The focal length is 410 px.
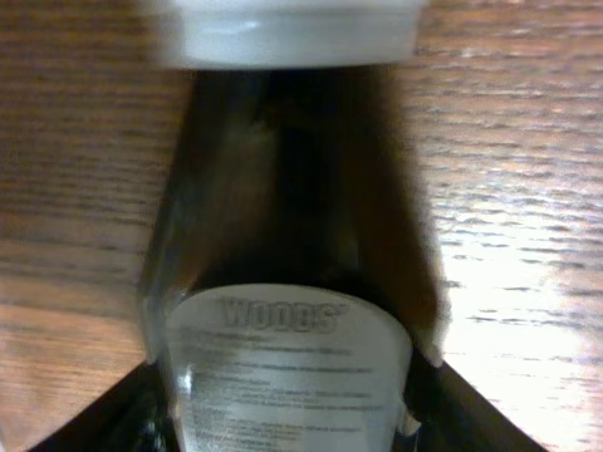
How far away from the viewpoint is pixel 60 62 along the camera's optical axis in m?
0.073

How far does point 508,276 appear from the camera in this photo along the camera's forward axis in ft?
0.291

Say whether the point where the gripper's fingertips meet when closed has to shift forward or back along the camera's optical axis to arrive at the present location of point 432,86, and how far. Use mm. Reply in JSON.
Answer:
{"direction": "back", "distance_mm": 22}

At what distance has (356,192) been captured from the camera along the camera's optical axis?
81mm

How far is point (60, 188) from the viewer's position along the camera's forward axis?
0.085 m

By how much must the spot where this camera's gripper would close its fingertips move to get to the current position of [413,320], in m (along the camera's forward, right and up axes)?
(0.000, 0.032, 0.013)

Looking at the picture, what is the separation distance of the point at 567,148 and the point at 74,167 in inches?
3.78

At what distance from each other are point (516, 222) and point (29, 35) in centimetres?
10.0

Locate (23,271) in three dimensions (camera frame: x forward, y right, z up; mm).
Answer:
(96, -69, -11)

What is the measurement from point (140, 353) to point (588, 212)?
0.107 metres

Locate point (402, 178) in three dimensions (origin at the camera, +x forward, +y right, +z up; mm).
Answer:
(80, 19, 9)

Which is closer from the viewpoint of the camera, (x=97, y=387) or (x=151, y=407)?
(x=151, y=407)

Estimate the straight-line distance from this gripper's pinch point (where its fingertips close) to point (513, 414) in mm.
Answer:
63

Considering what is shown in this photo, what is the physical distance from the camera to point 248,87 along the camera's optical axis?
73 mm

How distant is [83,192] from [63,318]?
0.039 m

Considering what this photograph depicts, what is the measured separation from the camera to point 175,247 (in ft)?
0.293

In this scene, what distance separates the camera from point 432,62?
0.232 ft

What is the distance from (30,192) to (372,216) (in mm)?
74

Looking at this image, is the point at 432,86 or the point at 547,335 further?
the point at 547,335

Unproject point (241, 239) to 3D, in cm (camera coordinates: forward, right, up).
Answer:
(8.7, -1.3, -0.3)

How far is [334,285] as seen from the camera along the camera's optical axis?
9.0cm

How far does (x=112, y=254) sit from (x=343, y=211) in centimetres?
5.4

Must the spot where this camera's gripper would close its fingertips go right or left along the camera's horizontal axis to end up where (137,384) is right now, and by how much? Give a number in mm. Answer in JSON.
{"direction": "left", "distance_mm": 24}

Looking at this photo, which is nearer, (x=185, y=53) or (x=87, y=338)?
(x=185, y=53)

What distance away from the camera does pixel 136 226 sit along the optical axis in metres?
0.089
